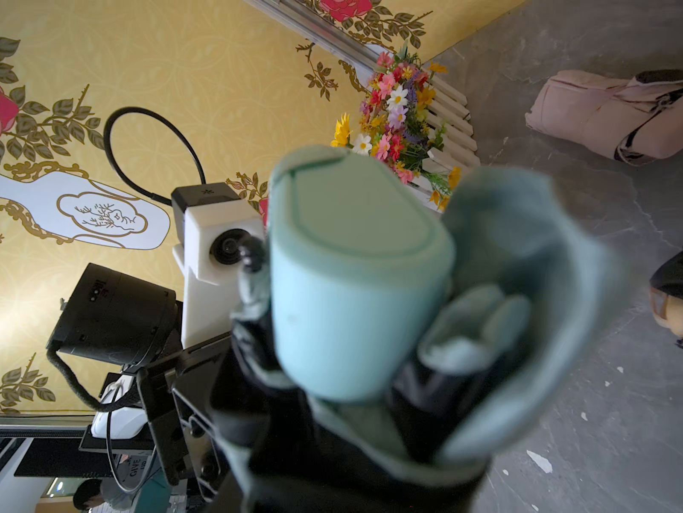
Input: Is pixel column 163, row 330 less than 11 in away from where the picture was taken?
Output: Yep.
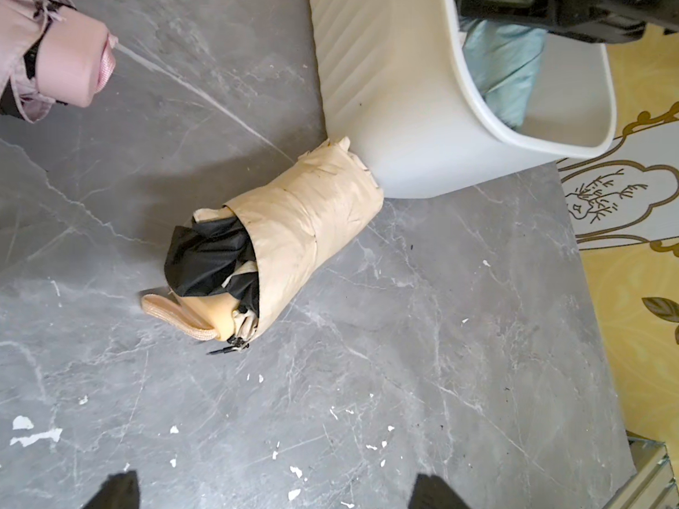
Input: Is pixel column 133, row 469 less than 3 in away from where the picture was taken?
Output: Nope.
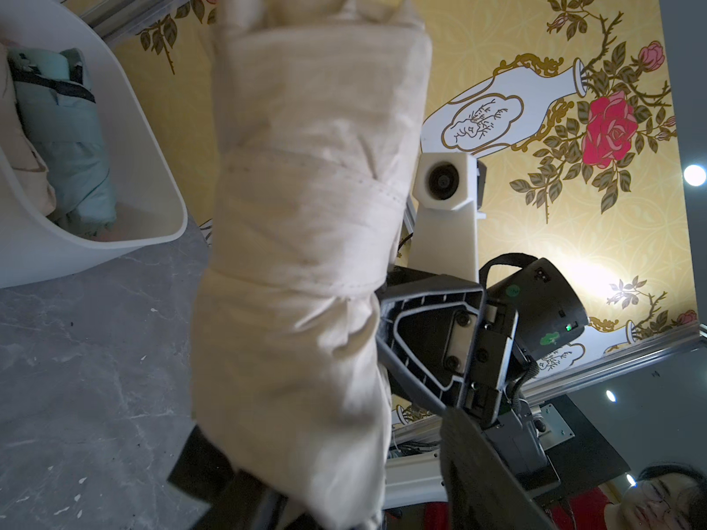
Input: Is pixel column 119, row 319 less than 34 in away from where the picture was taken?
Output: Yep.
